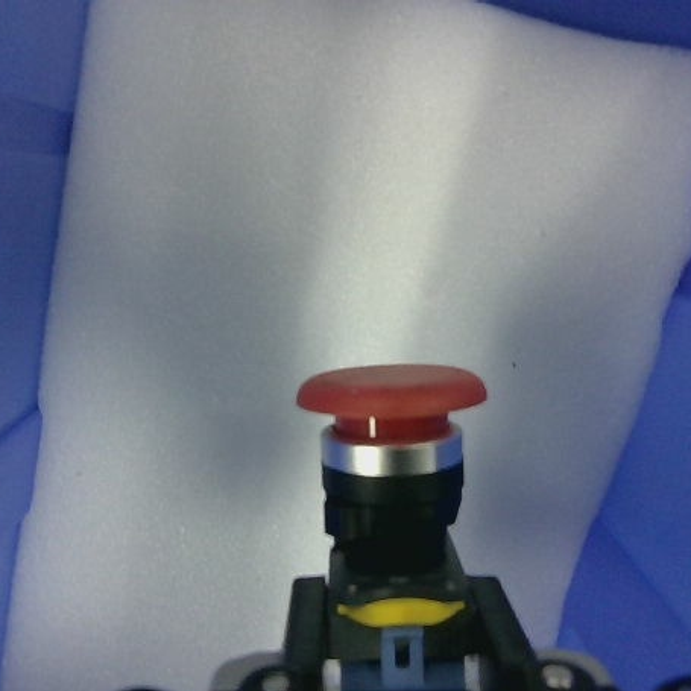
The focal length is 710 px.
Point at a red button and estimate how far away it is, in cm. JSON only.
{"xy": [386, 403], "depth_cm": 14.0}
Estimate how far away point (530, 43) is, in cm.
19.2
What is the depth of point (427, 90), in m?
0.195
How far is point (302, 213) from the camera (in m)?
0.203
